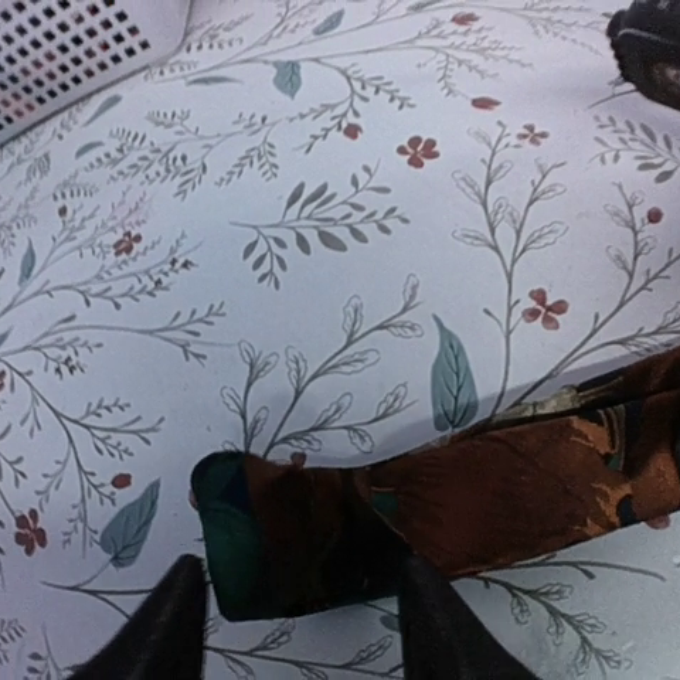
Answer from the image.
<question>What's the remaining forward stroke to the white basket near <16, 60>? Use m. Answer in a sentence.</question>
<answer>For the fingertips to be even with the white basket near <16, 60>, the arm must advance 0.210 meters.</answer>
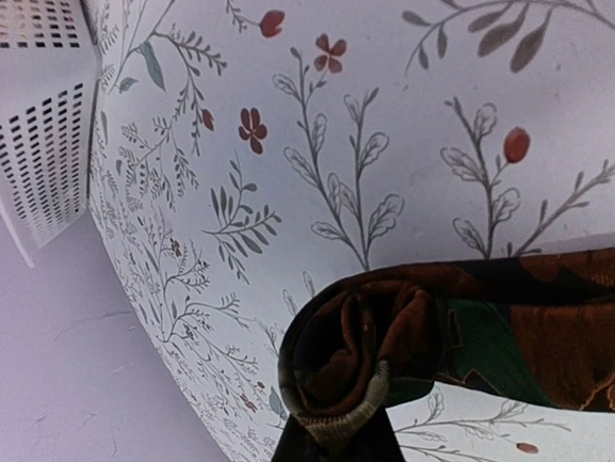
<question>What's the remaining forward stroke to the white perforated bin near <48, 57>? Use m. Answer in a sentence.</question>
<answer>For the fingertips to be even with the white perforated bin near <48, 57>, the arm must advance 0.144 meters.</answer>
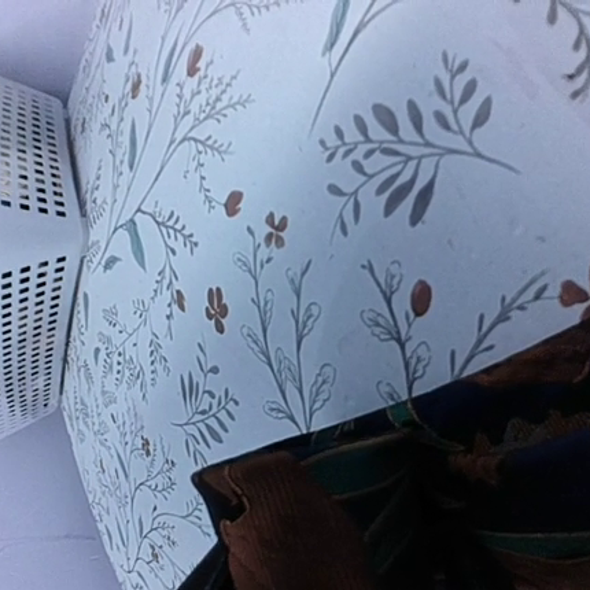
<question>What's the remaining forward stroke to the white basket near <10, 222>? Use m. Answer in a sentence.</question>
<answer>For the fingertips to be even with the white basket near <10, 222>, the arm must advance 0.178 meters.</answer>
